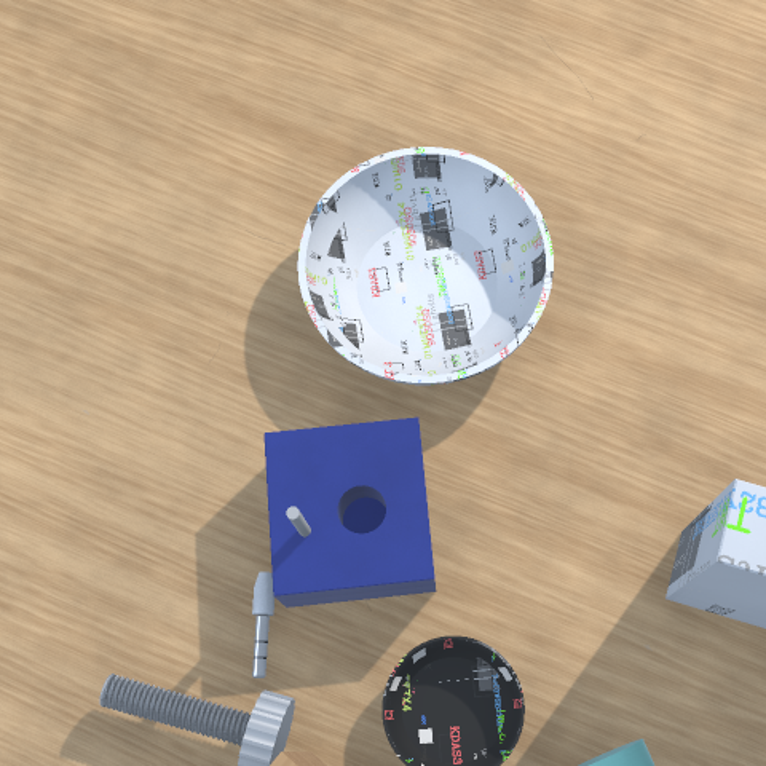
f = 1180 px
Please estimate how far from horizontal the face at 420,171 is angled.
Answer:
About 62°.
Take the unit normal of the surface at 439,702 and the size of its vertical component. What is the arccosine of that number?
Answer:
About 0°.
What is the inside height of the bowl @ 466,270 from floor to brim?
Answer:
About 1.3 inches.
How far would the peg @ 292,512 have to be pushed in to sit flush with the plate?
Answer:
About 1.7 inches.
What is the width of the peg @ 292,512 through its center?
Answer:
About 0.2 inches.
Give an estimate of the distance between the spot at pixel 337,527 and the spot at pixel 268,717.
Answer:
About 3.5 inches.
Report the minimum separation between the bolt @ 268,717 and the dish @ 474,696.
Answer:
About 1.6 inches.
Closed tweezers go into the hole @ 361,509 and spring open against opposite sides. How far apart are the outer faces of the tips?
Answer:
About 0.9 inches.
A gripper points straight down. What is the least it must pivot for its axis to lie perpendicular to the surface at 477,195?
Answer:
About 51°.
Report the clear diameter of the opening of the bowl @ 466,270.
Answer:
About 4.8 inches.
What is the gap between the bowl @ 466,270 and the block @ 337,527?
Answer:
About 0.8 inches.
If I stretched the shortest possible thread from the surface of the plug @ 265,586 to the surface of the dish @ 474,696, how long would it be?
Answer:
About 2.3 inches.
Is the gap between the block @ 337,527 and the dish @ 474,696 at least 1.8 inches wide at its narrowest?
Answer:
No.
